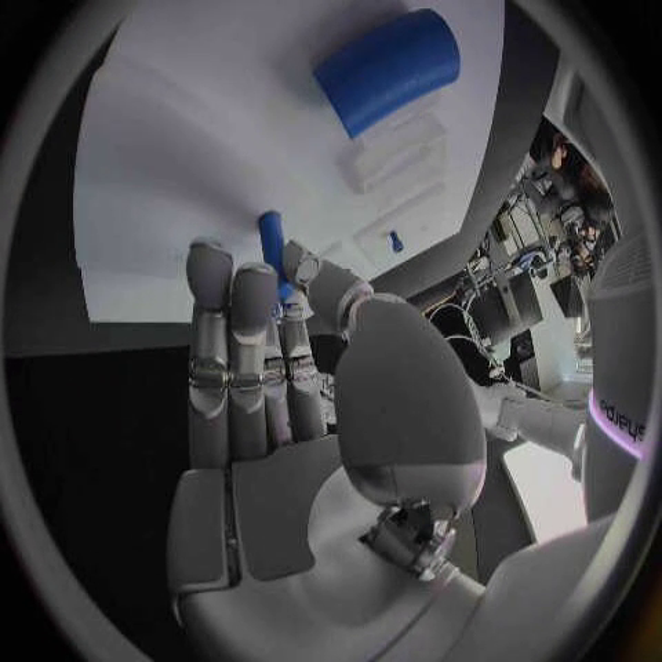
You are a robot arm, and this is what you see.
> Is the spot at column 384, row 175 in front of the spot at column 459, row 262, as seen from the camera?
yes
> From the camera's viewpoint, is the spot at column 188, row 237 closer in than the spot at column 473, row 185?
yes
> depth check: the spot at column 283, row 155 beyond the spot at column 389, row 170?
no
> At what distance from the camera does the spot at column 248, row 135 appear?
about 2.7 inches
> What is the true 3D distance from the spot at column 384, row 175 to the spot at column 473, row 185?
about 5.4 inches
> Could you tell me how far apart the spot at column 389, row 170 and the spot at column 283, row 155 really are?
about 3.3 inches
